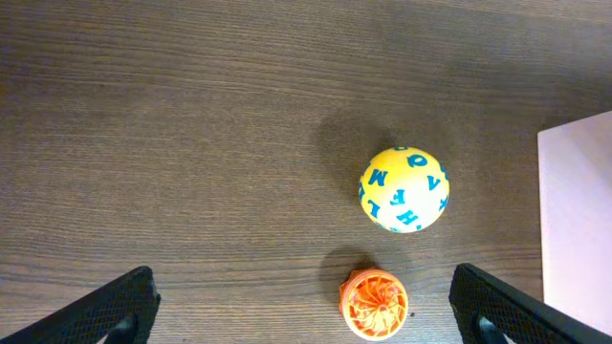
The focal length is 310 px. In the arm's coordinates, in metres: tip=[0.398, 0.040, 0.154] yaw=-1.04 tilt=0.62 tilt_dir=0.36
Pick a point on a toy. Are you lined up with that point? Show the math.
Toy: at (373, 291)
Where the gripper would land if lowered straight down: (282, 243)
Error right in the picture ≈ 0.069 m
Error up in the picture ≈ -0.035 m
Picture right, in the arm's axes = (cos(yaw), sin(yaw)) = (cos(-1.04), sin(-1.04)) = (0.506, -0.862)
Picture up, in the arm's axes = (-sin(yaw), cos(yaw)) = (0.862, 0.506)
Move = error right * picture right + error up * picture up = 0.069 * (0.506, -0.862) + (-0.035) * (0.862, 0.506) = (0.005, -0.077) m
New position = tip + move = (0.398, 0.040) + (0.005, -0.077) = (0.403, -0.037) m
Length of the move = sqrt(0.005^2 + (-0.077)^2) = 0.077 m
Lined up (within 0.02 m)? 0.077 >= 0.02, so no
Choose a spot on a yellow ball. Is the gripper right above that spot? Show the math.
Yellow ball: at (404, 186)
Where the gripper would land if lowered straight down: (282, 243)
Error right in the picture ≈ 0.080 m
Error up in the picture ≈ 0.043 m
Picture right, in the arm's axes = (cos(yaw), sin(yaw)) = (cos(-1.04), sin(-1.04)) = (0.506, -0.862)
Picture up, in the arm's axes = (-sin(yaw), cos(yaw)) = (0.862, 0.506)
Move = error right * picture right + error up * picture up = 0.080 * (0.506, -0.862) + 0.043 * (0.862, 0.506) = (0.078, -0.047) m
New position = tip + move = (0.398, 0.040) + (0.078, -0.047) = (0.476, -0.007) m
Length of the move = sqrt(0.078^2 + (-0.047)^2) = 0.091 m
Lined up (within 0.02 m)? 0.091 >= 0.02, so no
